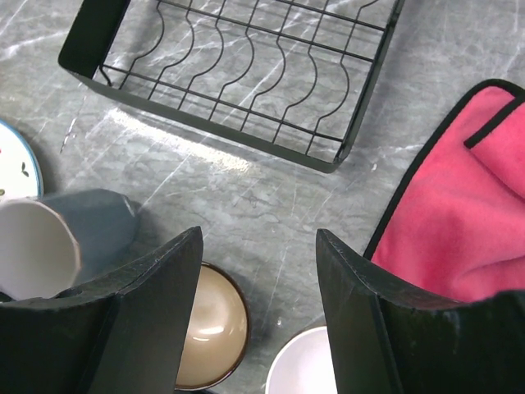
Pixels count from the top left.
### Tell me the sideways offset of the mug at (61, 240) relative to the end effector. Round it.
left 15 cm

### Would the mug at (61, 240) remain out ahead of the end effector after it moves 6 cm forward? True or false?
false

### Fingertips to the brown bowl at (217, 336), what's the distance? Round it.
22 cm

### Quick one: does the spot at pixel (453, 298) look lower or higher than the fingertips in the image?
lower

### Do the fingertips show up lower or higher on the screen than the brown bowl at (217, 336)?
higher

